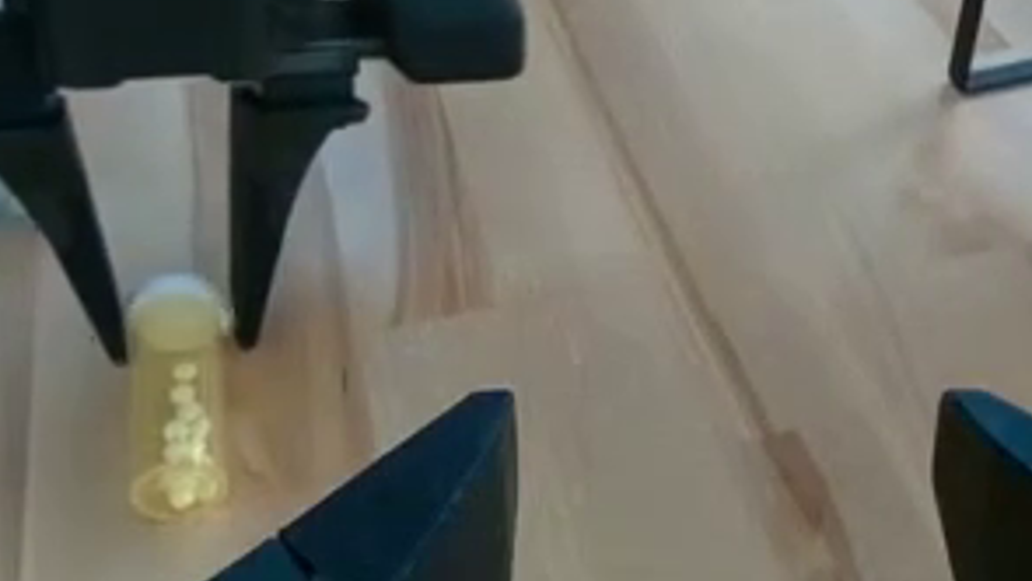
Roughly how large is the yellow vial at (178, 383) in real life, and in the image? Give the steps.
True size ~ 6.4 cm
Endpoints: (178, 278), (178, 516)
Size in the image = 516 - 278 = 238 px
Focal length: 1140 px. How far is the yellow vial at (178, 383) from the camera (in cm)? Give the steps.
Depth = focal length * true size / size in the image = 1140 * 6.4 / 238 = 30.7 cm
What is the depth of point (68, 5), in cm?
23.4
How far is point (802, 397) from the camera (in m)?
0.318
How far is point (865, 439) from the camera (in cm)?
30.9
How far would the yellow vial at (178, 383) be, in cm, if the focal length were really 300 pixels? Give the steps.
Depth = focal length * true size / size in the image = 300 * 6.4 / 238 = 8.1 cm
